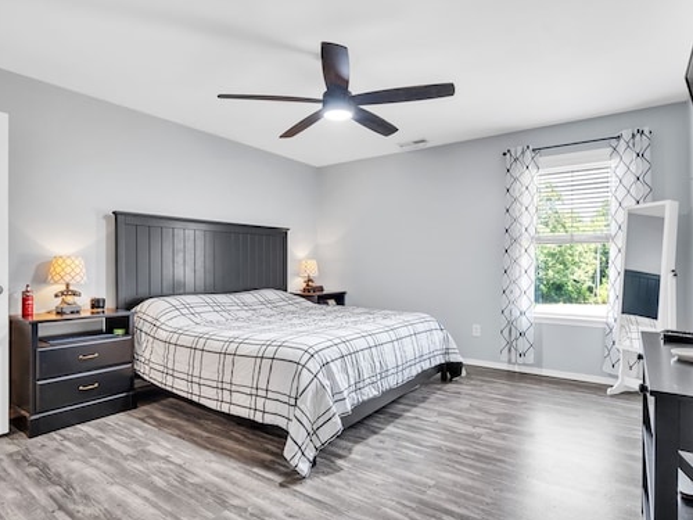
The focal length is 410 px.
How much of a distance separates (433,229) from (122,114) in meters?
3.30

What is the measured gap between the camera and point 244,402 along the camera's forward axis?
2465 millimetres

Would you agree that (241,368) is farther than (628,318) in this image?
No

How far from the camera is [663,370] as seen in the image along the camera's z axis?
1.29m

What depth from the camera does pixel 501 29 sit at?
7.94 feet

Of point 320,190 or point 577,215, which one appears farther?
point 320,190

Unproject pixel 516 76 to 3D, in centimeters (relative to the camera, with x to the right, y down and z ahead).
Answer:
(125, -134, 301)

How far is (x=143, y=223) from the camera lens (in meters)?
3.79

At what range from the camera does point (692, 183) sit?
10.8 ft

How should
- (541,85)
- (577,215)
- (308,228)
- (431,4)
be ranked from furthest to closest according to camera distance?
(308,228) → (577,215) → (541,85) → (431,4)

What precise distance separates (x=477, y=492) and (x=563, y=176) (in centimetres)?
325

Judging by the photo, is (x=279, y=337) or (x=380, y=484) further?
(x=279, y=337)

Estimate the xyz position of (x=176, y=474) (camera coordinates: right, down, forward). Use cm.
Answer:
(-90, 114, 219)

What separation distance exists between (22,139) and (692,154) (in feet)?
17.1

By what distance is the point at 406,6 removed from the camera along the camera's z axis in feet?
7.30

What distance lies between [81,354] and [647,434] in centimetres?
339

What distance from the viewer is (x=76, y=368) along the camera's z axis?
2937mm

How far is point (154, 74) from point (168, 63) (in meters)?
0.24

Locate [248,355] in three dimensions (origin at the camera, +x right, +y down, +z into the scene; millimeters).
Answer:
(-591, 586, 2516)

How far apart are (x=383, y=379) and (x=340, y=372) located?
0.53 metres

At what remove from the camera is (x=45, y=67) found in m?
3.02

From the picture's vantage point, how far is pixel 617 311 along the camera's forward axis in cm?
356

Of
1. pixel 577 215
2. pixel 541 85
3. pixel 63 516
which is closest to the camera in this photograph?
pixel 63 516
